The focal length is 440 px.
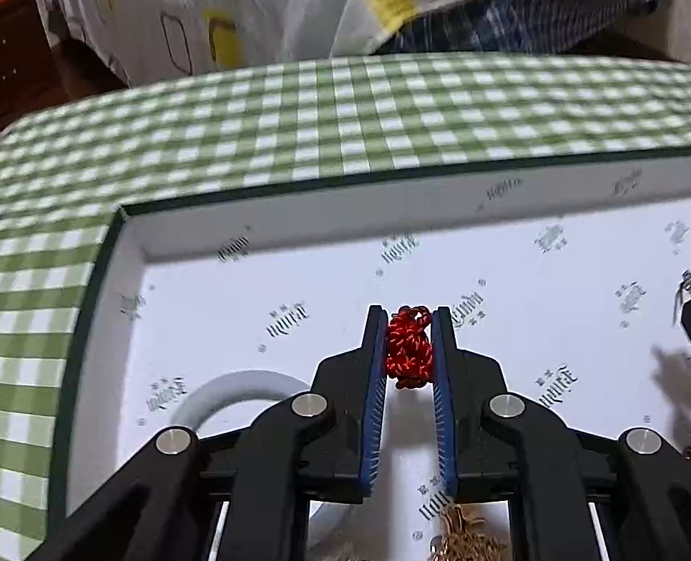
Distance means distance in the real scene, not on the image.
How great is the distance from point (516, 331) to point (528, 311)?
0.011 meters

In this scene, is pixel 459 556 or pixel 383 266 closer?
pixel 459 556

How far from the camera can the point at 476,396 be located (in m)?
0.082

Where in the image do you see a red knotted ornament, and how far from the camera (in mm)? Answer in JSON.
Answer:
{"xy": [406, 351], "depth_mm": 115}

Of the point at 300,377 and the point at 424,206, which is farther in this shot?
the point at 424,206

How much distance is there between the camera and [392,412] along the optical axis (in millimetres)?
154

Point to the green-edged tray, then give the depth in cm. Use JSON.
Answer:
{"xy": [553, 169], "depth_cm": 18.2}

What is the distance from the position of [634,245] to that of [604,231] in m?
0.017

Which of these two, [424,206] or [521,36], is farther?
[521,36]

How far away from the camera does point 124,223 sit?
0.183m

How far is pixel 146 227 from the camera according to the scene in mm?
190

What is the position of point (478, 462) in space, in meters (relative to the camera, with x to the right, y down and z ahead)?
(0.021, 0.031, 0.067)

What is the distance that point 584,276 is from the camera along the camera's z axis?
177mm

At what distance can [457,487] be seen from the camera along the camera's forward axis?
6.5 centimetres

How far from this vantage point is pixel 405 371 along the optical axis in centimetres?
11.4

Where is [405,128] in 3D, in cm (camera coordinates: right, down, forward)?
(3.9, -10.1, 27.8)

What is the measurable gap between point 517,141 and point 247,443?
248 mm

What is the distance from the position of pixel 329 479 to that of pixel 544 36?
30.27 inches

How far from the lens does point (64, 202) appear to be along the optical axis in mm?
261

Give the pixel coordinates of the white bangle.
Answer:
[228,391]
